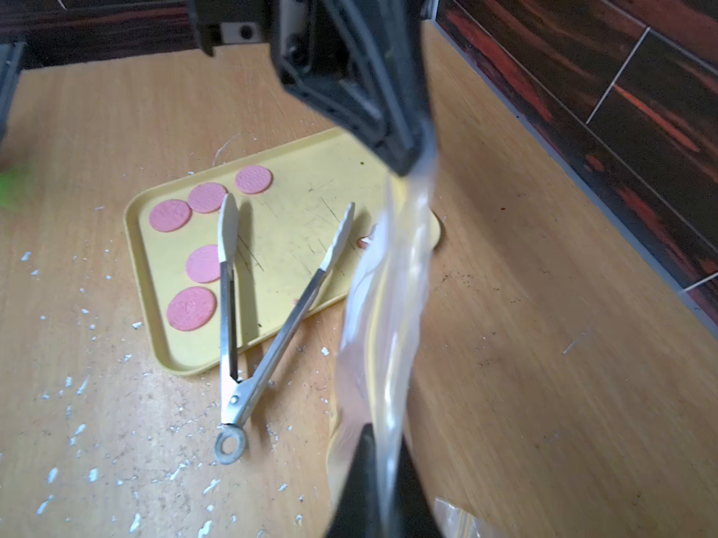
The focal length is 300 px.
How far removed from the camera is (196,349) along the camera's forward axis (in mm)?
284

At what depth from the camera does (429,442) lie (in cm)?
25.0

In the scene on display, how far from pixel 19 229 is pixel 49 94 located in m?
0.242

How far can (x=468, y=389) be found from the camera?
0.887ft

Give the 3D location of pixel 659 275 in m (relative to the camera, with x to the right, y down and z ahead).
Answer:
(0.346, 0.008, 0.330)

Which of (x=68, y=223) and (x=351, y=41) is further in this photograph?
(x=68, y=223)

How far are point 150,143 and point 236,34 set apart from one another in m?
0.386

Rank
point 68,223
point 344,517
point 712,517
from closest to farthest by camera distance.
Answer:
point 344,517
point 712,517
point 68,223

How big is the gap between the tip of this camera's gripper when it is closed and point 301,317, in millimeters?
190

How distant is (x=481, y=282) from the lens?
323mm

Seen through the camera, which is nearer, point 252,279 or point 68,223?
point 252,279

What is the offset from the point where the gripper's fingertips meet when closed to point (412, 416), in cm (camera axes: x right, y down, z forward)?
(4.2, 6.9, 16.5)

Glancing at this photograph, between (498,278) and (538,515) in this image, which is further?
(498,278)

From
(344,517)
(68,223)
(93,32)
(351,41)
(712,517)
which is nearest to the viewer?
(344,517)

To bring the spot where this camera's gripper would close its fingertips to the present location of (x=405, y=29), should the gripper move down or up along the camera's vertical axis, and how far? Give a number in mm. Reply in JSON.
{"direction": "up", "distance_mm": 117}

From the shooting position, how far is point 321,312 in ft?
1.000

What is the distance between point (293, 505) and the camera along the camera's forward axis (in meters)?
0.230

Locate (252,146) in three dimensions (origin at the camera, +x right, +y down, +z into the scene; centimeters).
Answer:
(-14.4, -15.7, 41.8)

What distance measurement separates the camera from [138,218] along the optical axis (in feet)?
1.157

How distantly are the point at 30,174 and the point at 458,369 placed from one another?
1.768ft

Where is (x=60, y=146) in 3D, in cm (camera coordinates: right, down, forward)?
(-38.6, -14.8, 40.9)

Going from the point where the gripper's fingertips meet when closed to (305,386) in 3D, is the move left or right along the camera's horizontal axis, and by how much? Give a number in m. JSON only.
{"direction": "left", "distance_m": 0.052}

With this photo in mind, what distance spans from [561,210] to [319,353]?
13.41 inches

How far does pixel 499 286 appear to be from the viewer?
0.321m

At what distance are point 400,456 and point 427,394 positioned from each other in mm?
206

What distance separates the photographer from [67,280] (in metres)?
0.319

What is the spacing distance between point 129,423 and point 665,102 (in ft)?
1.951
